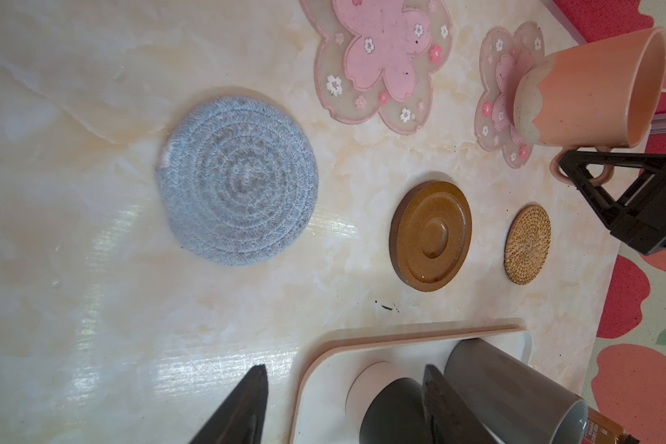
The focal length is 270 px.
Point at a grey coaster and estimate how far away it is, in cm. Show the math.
Location: (238, 169)
Edge pixels: (163, 201), (314, 157)
Apparent size = sqrt((314 - 163)^2 + (201 - 157)^2) = 157 px
Actual size: about 10.3 cm
Distance from the camera = focal length * actual size / apparent size = 270 * 10.3 / 157 = 17.7 cm
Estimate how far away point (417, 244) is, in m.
0.274
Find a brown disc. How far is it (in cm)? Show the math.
Location: (429, 238)
Edge pixels: (422, 290), (437, 181)
Apparent size = sqrt((437 - 422)^2 + (290 - 181)^2) = 110 px
Actual size: about 10.6 cm
Distance from the camera = focal length * actual size / apparent size = 270 * 10.6 / 110 = 26.0 cm
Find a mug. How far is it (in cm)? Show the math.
Location: (586, 98)
Edge pixels: (571, 48), (631, 147)
Apparent size = sqrt((631 - 571)^2 + (147 - 48)^2) = 116 px
Actual size: about 10.2 cm
Distance from the camera = focal length * actual size / apparent size = 270 * 10.2 / 116 = 23.7 cm
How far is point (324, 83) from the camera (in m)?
0.210
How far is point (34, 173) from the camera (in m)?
0.142
